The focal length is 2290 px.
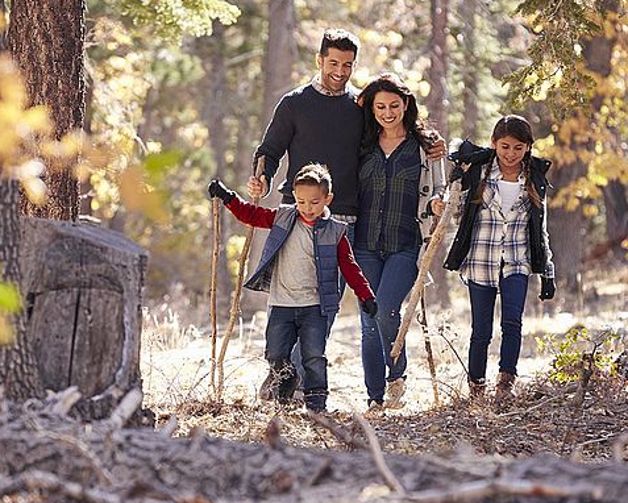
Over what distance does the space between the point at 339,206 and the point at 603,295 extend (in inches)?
821

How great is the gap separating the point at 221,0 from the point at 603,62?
36.9 ft

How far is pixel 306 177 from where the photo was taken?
12616 millimetres

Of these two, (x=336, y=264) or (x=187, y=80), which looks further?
(x=187, y=80)

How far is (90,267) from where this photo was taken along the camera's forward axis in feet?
30.5

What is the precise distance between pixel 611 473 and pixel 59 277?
2847 millimetres

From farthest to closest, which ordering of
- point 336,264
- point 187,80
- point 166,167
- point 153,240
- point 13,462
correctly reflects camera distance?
point 153,240, point 187,80, point 336,264, point 13,462, point 166,167

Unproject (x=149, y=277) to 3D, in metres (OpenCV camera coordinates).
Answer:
(-3.33, 0.52, 46.33)

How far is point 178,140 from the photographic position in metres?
56.9

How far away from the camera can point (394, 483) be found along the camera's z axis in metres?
7.12

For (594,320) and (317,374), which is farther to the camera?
(594,320)

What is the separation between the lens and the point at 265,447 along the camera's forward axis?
7974mm

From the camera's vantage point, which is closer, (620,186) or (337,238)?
(337,238)

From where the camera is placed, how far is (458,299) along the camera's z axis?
122 ft

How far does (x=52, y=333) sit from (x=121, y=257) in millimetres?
421

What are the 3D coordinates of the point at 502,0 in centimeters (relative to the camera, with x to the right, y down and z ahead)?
(260, -347, 3171)

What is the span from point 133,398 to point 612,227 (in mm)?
38676

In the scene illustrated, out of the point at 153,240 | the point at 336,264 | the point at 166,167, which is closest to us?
the point at 166,167

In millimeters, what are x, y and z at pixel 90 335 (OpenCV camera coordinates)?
(-901, 336, 9215)

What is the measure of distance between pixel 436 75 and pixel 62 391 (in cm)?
1978

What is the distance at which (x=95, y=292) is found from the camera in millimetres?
9281

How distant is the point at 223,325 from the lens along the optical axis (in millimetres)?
28639

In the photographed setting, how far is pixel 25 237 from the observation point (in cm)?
941
